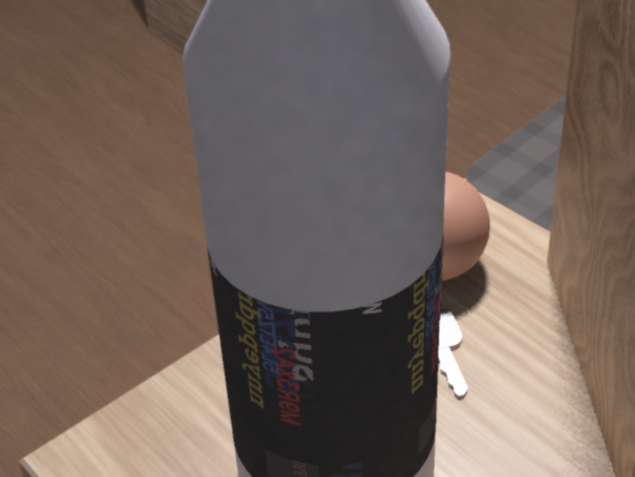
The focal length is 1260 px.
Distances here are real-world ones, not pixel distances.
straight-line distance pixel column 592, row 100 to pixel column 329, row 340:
7.2 inches.
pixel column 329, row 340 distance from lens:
17.5 inches.
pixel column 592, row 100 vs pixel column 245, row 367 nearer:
Pixel column 245, row 367.
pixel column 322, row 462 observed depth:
19.4 inches.
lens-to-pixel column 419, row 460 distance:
20.4 inches.
